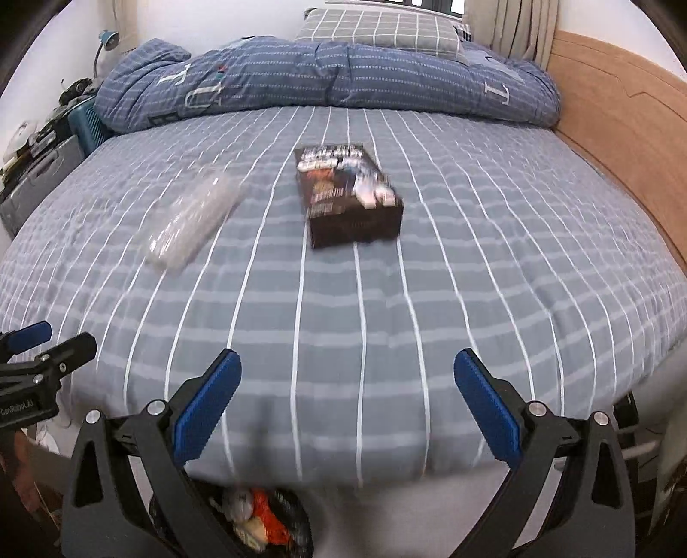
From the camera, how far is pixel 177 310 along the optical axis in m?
0.191

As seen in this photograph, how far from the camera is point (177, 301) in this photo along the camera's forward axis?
0.198 meters

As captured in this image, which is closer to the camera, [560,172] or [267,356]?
[267,356]

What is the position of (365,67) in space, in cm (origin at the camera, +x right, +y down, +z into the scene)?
(4.4, -61.8, 58.6)

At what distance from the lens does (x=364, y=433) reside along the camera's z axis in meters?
0.154

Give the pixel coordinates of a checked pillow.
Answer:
(378, 30)

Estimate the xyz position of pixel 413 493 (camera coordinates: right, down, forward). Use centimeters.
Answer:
(5.2, 17.4, 15.8)

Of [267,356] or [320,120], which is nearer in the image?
[267,356]

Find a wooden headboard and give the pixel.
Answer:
(622, 125)

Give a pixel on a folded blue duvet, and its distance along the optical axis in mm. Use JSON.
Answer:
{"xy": [326, 81], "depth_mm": 609}

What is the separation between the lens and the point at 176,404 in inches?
2.57

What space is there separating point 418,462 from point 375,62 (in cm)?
87.7

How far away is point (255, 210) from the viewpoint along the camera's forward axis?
0.957 feet

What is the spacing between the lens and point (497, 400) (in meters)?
0.072

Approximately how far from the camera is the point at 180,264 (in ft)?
0.734

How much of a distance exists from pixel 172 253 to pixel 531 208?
47.9 centimetres

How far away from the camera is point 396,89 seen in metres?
0.631

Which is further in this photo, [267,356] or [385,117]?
[385,117]

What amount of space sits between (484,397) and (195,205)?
0.295 metres
